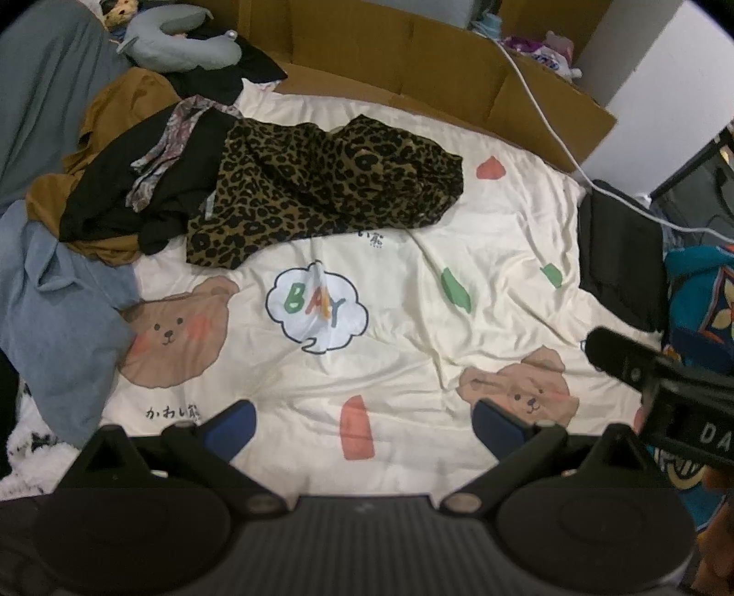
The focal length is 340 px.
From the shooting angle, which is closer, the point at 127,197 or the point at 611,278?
the point at 127,197

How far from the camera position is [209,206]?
1.516ft

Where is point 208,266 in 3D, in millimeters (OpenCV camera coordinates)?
(-231, -85, 464)

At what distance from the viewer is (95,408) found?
0.390 meters

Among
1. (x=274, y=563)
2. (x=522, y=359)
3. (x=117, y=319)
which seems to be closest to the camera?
(x=274, y=563)

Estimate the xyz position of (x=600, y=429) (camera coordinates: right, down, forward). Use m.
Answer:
(0.405, 0.181, 0.458)

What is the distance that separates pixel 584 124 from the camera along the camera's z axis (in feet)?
1.584

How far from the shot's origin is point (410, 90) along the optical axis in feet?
2.062

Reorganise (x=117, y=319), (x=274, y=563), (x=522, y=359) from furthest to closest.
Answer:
(x=522, y=359) > (x=117, y=319) > (x=274, y=563)

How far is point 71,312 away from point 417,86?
2.586 feet

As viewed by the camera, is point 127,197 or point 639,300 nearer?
point 127,197

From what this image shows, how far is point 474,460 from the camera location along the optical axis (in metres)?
0.444

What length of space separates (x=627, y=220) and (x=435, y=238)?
1.547 ft

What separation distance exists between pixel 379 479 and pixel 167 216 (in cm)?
50.9

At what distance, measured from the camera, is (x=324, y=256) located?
510mm

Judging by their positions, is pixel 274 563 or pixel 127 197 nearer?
pixel 274 563

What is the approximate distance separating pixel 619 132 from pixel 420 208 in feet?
1.572

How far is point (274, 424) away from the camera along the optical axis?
43.7 cm

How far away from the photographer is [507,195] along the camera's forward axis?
1.889 ft

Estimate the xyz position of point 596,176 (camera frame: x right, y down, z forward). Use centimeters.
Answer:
(53.3, -33.8, 59.0)

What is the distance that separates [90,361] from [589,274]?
0.852 m

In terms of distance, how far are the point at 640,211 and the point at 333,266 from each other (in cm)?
70.7

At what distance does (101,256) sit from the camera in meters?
0.421
